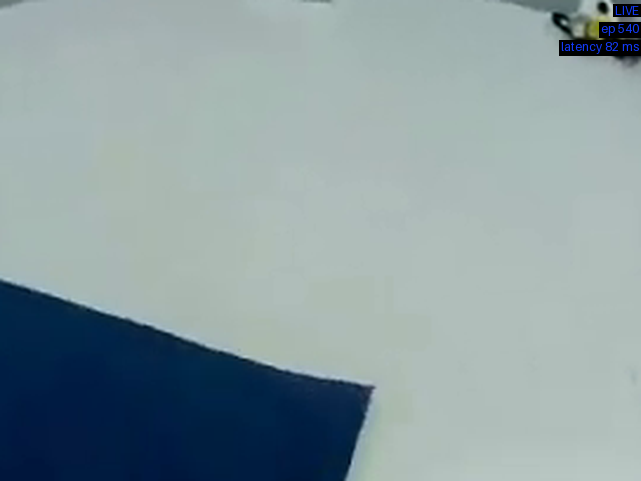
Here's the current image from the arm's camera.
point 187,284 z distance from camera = 0.203 meters.
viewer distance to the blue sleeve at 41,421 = 0.145 meters.
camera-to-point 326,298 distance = 0.201 meters.
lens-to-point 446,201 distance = 0.264 meters.
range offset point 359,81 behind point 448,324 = 0.198 meters.
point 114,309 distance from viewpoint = 0.189 meters.
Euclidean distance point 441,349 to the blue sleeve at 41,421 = 0.151 meters.
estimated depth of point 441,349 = 0.185 meters.
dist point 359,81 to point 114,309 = 0.282 meters.
